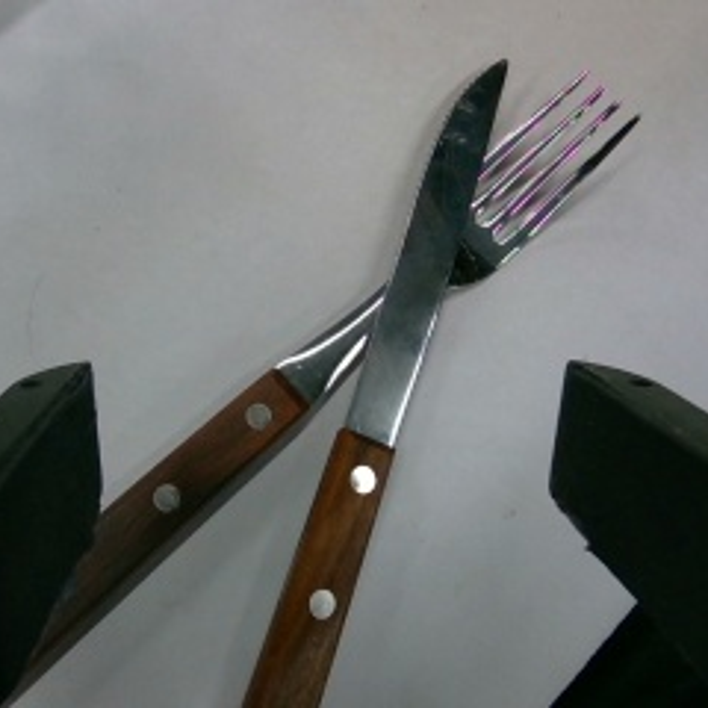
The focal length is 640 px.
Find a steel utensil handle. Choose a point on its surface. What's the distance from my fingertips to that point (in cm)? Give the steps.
Where the fingertips would meet: pixel (331, 397), depth ~ 11.4 cm
Steel utensil handle: pixel (311, 618), depth ~ 13.6 cm
Forward = object depth - fingertip depth = 13.6 - 11.4 = 2.2 cm
Right of the fingertips ~ -0.2 cm
Down from the fingertips ~ 4.9 cm
Distance = sqrt(forward**2 + right**2 + down**2) = sqrt(2.2**2 + (-0.2)**2 + 4.9**2) = 5.4 cm
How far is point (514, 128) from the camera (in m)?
0.171
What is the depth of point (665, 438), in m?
0.076
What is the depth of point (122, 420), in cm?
15.0
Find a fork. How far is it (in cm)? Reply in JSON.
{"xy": [210, 464], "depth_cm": 14.2}
